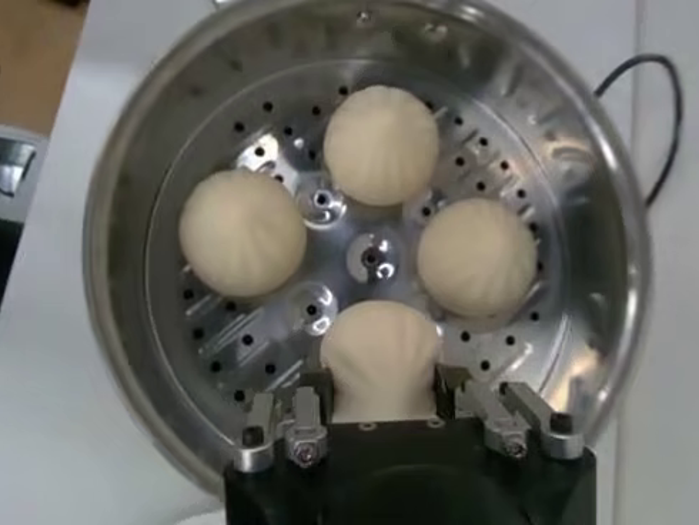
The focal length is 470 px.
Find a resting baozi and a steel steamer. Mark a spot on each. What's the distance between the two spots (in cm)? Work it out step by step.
Resting baozi: at (240, 233), depth: about 26.2 cm
Steel steamer: at (134, 171), depth: about 25.4 cm
Difference across the image: about 6.5 cm
Depth difference = 26.2 - 25.4 = 0.8 cm
Straight-line distance = sqrt(difference across the image^2 + depth difference^2) = sqrt(6.5^2 + 0.8^2) = 6.5 cm
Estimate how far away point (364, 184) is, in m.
0.292
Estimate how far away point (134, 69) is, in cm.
46.6
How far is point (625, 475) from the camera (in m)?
0.448
